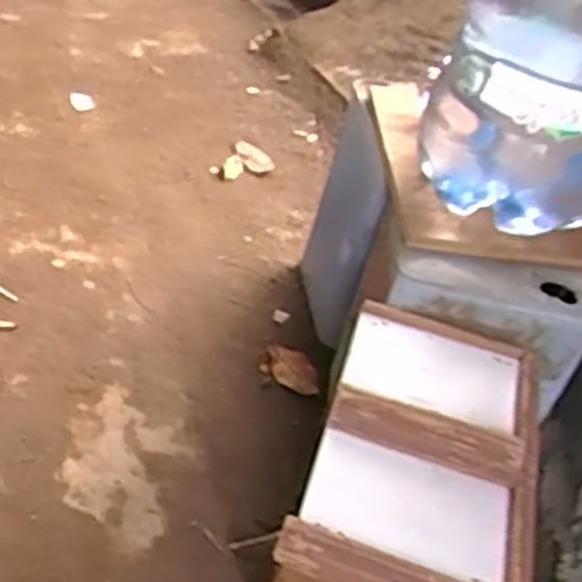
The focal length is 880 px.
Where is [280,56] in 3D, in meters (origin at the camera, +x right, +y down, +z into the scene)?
(-0.033, -0.538, 2.076)

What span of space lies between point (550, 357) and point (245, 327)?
0.507 metres

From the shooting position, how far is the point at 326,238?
1426mm

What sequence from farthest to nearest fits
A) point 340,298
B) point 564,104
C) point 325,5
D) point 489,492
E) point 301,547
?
point 325,5, point 340,298, point 564,104, point 489,492, point 301,547

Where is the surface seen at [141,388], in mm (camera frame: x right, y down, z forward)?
(-219, 143, 1266)

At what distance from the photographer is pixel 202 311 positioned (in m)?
1.421

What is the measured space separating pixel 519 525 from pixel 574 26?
49.4cm

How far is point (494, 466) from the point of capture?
2.841 feet

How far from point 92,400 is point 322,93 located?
97.9cm

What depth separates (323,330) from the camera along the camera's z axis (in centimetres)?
142.9

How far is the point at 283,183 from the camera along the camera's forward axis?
174.1cm

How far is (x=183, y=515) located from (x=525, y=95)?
623 millimetres

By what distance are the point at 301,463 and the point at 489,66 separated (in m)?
0.531

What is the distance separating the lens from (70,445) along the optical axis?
1.151 m

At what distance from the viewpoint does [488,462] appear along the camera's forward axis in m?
0.870

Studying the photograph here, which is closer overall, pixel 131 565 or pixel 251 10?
pixel 131 565

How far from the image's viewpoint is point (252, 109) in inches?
77.32

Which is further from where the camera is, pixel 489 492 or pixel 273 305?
pixel 273 305

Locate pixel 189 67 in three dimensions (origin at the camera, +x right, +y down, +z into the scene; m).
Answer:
(-0.234, -0.503, 2.004)

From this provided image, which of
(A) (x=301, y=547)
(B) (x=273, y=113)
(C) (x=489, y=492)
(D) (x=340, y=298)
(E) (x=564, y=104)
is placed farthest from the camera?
(B) (x=273, y=113)

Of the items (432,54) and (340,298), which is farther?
(432,54)

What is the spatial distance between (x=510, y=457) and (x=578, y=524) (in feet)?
0.842

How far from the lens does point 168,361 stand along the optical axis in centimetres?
131.5
